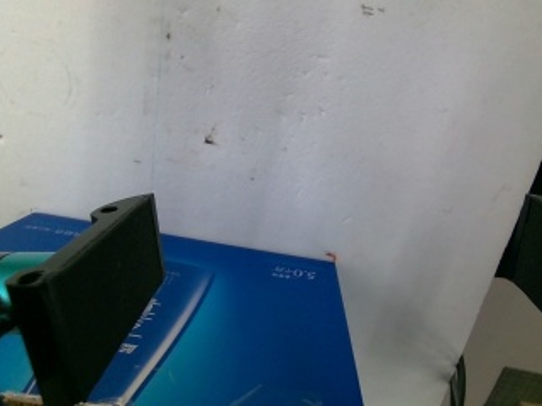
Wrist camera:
Which one is deeper in the image, the box seen at x=241, y=337 or the point at x=124, y=109? Answer in a sentence. Ranking the point at x=124, y=109 and the box seen at x=241, y=337 by depth, the farther comes out as the point at x=124, y=109.
Need depth of the point at x=422, y=227 from the camera. Give it in inches. A rough figure will do. Answer in a sentence. From the look of it, the point at x=422, y=227 is 12 inches from the camera.
